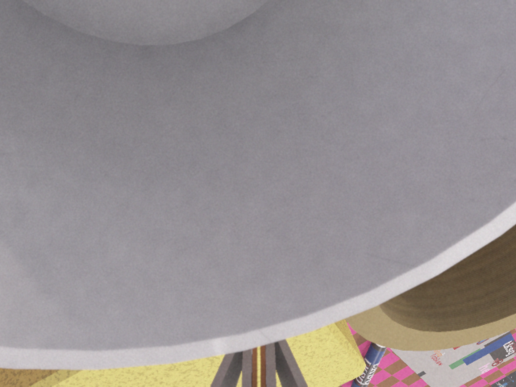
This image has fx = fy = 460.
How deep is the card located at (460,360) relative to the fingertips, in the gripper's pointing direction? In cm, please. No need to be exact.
10

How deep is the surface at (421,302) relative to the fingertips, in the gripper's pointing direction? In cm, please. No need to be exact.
3

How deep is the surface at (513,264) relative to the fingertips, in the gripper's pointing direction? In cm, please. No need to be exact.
4

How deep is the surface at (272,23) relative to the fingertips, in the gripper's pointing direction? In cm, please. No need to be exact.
2

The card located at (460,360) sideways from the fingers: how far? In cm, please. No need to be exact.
11 to the right

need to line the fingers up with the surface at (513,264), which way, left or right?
right

